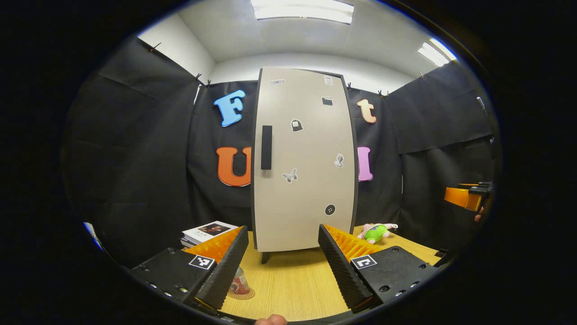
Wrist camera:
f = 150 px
> How far back from pixel <294, 181> is pixel <243, 165> along the optical axis?
[A] 43 centimetres
[B] 15 centimetres
[C] 9 centimetres
[D] 26 centimetres
[A]
> The beige cabinet at <306, 158> and pixel <216, 66>: which one is nearer to the camera?
[A] the beige cabinet at <306, 158>
[B] pixel <216, 66>
[A]
> Need the farther of pixel <375, 211> and the dark handle at <266, 147> from the camera.
[A] the dark handle at <266, 147>
[B] pixel <375, 211>
[B]
> Which of the two, pixel <363, 81> or pixel <360, 247>, is further from the camera?
[A] pixel <363, 81>
[B] pixel <360, 247>
[A]
